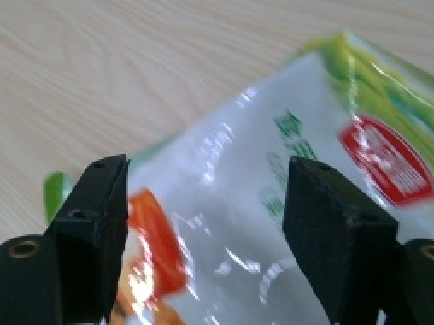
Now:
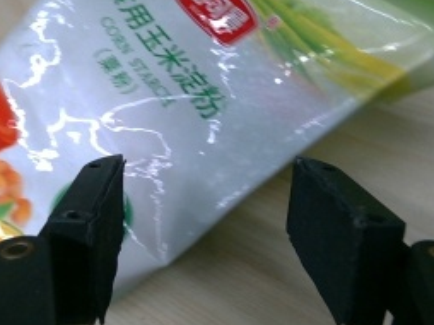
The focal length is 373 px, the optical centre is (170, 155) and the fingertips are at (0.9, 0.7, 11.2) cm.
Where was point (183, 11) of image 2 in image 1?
[346, 152]
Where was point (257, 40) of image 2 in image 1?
out of view
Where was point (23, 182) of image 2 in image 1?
out of view
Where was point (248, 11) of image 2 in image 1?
[425, 174]
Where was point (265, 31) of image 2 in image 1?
out of view
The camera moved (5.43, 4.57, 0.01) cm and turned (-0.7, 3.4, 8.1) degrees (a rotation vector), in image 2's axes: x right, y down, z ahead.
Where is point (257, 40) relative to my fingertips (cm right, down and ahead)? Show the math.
Match in image 1: out of view, so can't triangulate
Depth ≈ 13.0 cm
Right of the camera = (x - centre x) × depth / focal length = (257 - 170) × 13.0 / 373 = 3.0 cm
Down from the camera = (y - centre y) × depth / focal length = (40 - 155) × 13.0 / 373 = -4.0 cm
Offset = (right, down, depth) - fingertips = (3.0, -4.0, 13.0) - (0.9, 0.7, 11.2) = (2.1, -4.7, 1.8) cm
Between the fingers? no
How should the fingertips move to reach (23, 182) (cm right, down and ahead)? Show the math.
Match in image 1: out of view, so can't triangulate
Depth ≈ 12.4 cm
Right of the camera = (x - centre x) × depth / focal length = (23 - 170) × 12.4 / 373 = -4.9 cm
Down from the camera = (y - centre y) × depth / focal length = (182 - 155) × 12.4 / 373 = 0.9 cm
Offset = (right, down, depth) - fingertips = (-4.9, 0.9, 12.4) - (0.9, 0.7, 11.2) = (-5.8, 0.2, 1.2) cm
Between the fingers? no
